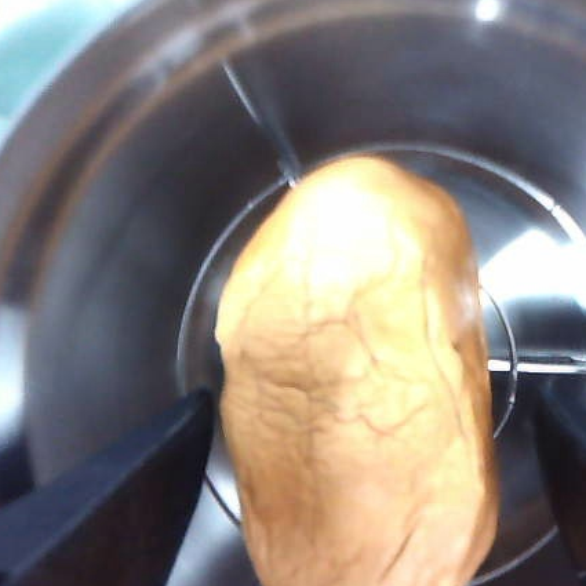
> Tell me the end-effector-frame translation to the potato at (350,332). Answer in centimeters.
0.5 centimeters to the left / 2.3 centimeters up / 1.2 centimeters back
